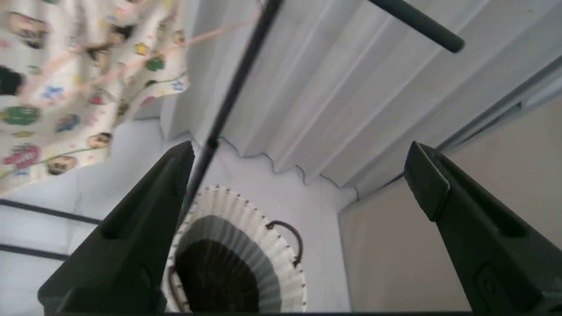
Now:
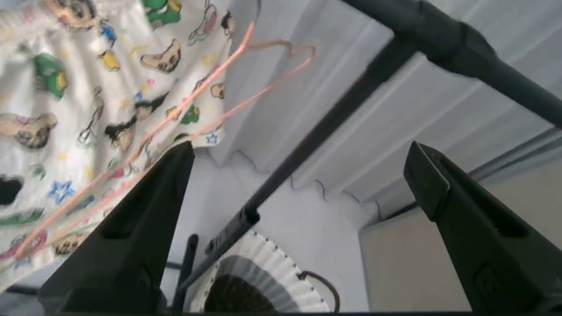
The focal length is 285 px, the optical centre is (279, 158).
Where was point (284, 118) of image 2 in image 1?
[261, 100]
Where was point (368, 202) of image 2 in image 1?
[347, 187]
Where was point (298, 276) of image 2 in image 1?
[266, 226]
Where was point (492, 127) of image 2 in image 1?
[449, 103]
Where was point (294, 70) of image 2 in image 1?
[266, 52]
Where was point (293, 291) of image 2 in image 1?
[265, 246]
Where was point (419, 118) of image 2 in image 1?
[383, 97]
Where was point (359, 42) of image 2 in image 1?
[320, 24]
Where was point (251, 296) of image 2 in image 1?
[230, 260]
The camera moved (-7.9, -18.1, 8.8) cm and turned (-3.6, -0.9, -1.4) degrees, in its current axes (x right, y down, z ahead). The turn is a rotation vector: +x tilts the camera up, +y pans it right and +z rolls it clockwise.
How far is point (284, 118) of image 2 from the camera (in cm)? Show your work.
Match in image 1: (261, 100)
Lens distortion: small
Without the rotation = (261, 100) rotated by (3.6, 0.9, 1.4) degrees = (267, 81)
Disparity in y = 81 - 118 = -37 px
Pixels from centre = 81 - 158 = -77 px
Depth = (focal length * move down - pixels from centre * move ahead) / disparity = (285 * (-18.1) - (-77) * 8.8) / (-37) = (-5158.5 - (-677.6)) / (-37) = -4480.9 / (-37) = 121.1 cm
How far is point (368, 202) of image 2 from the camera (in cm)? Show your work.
Match in image 1: (347, 187)
Lens distortion: small
Without the rotation = (347, 187) rotated by (3.6, 0.9, 1.4) degrees = (351, 171)
Disparity in y = 171 - 202 = -31 px
Pixels from centre = 171 - 158 = 13 px
Depth = (focal length * move down - pixels from centre * move ahead) / disparity = (285 * (-18.1) - 13 * 8.8) / (-31) = (-5158.5 - 114.4) / (-31) = -5272.9 / (-31) = 170.1 cm
